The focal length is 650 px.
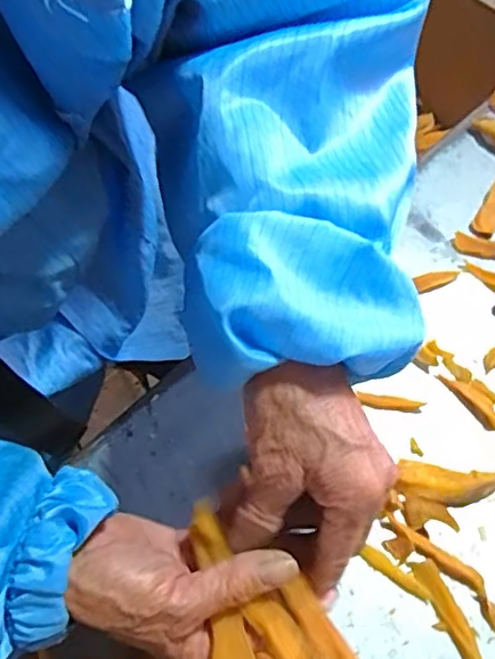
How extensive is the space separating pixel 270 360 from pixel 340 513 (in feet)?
0.256

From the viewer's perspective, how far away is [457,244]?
507mm

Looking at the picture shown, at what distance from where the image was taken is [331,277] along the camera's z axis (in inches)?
11.63

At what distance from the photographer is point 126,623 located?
0.291 meters

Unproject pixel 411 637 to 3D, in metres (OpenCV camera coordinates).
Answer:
(0.099, 0.186, 0.370)

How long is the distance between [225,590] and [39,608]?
0.083 metres

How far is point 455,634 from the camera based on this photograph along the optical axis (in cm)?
36.6

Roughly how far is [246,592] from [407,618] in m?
0.131

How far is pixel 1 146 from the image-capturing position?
26.6 centimetres

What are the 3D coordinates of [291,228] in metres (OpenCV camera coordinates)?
(0.021, -0.044, 0.292)

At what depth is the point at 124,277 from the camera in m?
0.492

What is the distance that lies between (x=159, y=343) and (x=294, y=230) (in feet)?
1.007

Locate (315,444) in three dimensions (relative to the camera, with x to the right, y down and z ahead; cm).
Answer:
(3.2, 5.3, 29.0)

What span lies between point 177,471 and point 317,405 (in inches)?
6.35

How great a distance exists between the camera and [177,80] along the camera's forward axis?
1.109ft

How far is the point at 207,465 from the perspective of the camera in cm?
42.6

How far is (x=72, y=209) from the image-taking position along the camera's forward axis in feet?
1.243

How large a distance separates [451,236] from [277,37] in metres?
0.257
